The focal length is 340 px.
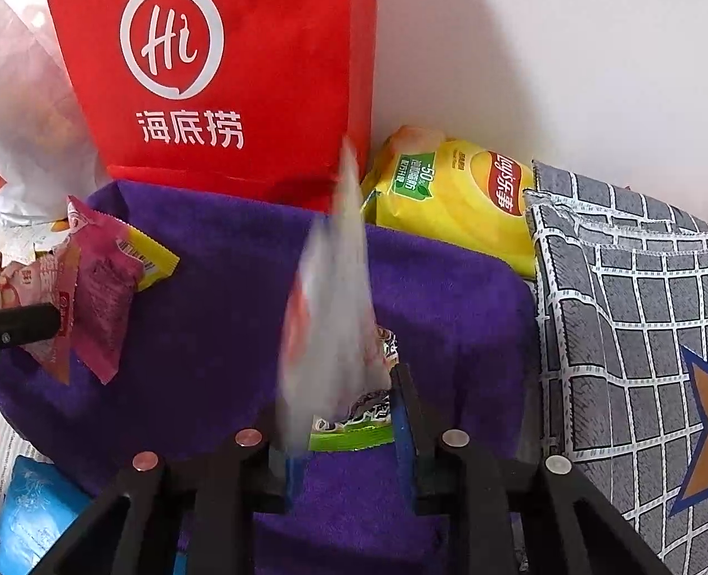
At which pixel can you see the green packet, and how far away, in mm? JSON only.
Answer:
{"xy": [352, 432], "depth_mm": 159}

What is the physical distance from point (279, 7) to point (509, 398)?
225 mm

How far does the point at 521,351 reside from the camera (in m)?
0.17

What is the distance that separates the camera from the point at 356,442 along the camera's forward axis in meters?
0.16

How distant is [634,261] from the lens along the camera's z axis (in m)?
0.20

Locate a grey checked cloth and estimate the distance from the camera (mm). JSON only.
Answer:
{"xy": [642, 330], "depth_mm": 184}

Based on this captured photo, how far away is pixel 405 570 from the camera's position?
5.00 inches

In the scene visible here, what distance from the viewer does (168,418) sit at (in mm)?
168

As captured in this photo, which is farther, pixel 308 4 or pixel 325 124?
pixel 325 124

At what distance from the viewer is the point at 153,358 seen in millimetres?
189

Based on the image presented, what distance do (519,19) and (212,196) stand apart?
27.9 centimetres

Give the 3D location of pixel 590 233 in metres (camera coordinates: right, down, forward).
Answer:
(0.178, -0.041, 0.210)

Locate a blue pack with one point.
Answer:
[35,514]

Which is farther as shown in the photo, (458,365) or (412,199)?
(412,199)

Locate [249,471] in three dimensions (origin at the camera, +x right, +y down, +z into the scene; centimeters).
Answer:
(-2.3, 4.1, 6.6)

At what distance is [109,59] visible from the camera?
0.486 feet

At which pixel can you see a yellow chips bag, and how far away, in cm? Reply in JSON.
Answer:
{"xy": [452, 197], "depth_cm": 22.7}

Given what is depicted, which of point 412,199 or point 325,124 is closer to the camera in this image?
point 325,124

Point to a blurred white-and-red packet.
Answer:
(332,320)

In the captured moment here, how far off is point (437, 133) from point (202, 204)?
0.20 meters

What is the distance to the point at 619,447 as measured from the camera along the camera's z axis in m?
0.13

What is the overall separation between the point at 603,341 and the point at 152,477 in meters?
0.22
